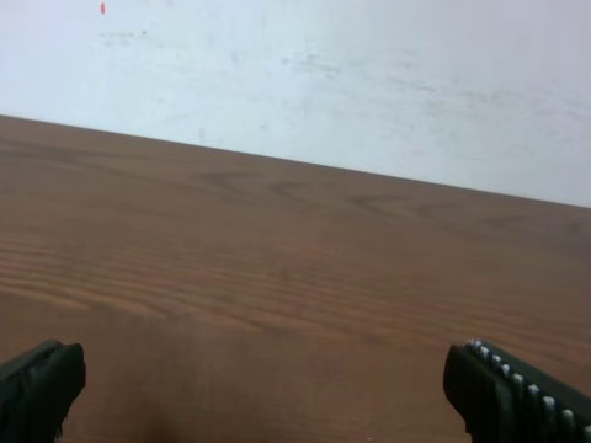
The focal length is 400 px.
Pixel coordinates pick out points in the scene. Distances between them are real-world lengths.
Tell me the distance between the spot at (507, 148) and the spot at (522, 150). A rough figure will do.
25 mm
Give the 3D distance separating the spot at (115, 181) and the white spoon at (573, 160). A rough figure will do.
no white spoon visible
